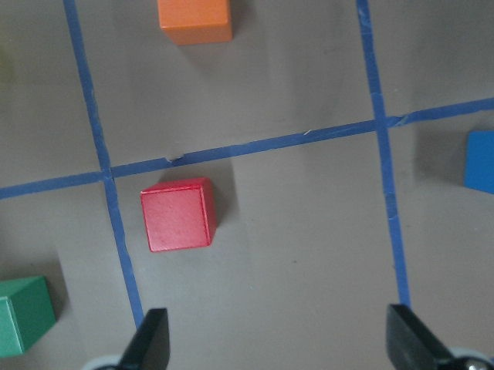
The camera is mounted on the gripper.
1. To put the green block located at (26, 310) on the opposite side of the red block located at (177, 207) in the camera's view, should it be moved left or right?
right
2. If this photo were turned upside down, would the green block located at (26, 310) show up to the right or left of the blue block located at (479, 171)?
right
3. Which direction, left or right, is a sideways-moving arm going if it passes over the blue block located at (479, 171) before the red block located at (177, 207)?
left
